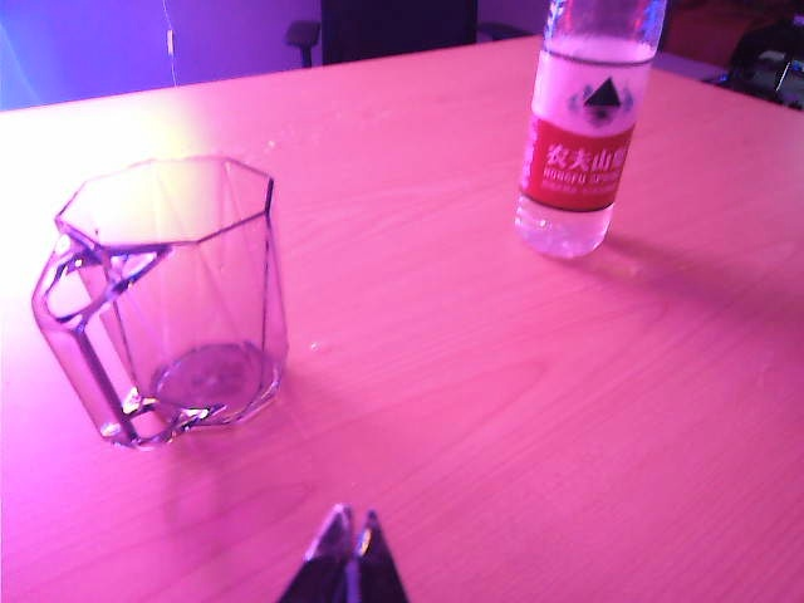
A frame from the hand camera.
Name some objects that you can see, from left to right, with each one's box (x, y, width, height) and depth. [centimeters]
- clear glass mug: [33, 156, 255, 291]; 19.8 cm
- black office chair: [285, 0, 246, 67]; 163.2 cm
- plastic water bottle: [515, 0, 151, 258]; 30.2 cm

